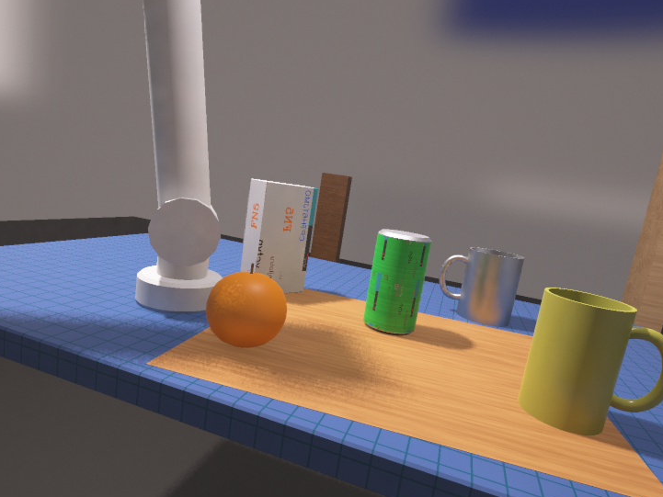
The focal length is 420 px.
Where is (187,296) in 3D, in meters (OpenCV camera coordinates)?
(-0.161, 0.054, 0.464)

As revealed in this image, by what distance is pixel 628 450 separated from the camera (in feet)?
1.064

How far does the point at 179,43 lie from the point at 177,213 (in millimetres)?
175

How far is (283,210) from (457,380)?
1.037 ft

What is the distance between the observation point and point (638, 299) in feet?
5.120

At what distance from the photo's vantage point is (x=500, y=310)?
0.612m

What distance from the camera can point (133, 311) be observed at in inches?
17.84

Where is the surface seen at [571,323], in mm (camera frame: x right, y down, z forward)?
(191, 60, 334)

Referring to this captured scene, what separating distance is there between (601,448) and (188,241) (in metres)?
0.424

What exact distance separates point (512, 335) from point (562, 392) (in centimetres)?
25.2

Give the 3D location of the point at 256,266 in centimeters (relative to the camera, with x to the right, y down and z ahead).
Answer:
(-10.3, 2.6, 57.0)

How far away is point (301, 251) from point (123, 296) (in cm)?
24.4

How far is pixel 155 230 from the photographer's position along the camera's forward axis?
45.0 centimetres

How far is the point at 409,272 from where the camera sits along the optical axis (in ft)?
1.613

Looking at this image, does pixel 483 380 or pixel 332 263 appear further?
pixel 332 263

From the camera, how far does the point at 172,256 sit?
460 millimetres

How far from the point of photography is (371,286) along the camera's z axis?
515mm

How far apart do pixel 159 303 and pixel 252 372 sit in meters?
0.168

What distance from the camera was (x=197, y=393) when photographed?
1.024 feet
